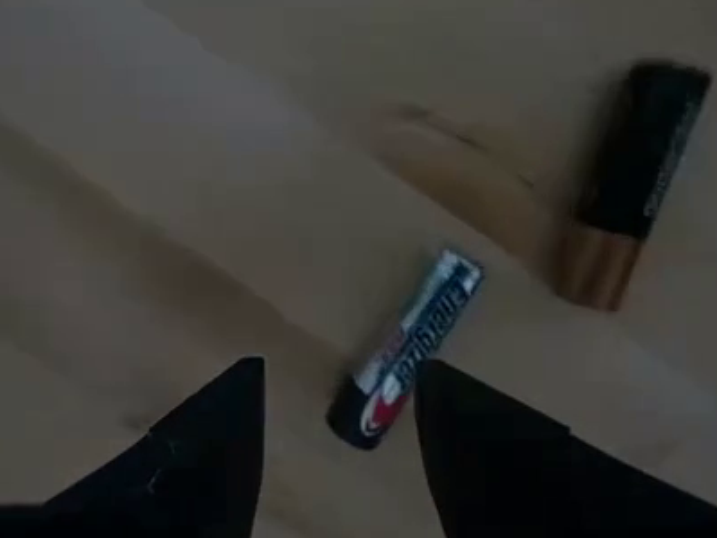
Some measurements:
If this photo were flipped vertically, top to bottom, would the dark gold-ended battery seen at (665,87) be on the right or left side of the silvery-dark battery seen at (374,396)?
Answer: right
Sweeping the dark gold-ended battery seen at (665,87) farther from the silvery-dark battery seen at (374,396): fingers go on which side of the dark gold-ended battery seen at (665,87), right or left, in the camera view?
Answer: left
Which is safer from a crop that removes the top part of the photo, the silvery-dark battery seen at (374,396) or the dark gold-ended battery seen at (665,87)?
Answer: the silvery-dark battery
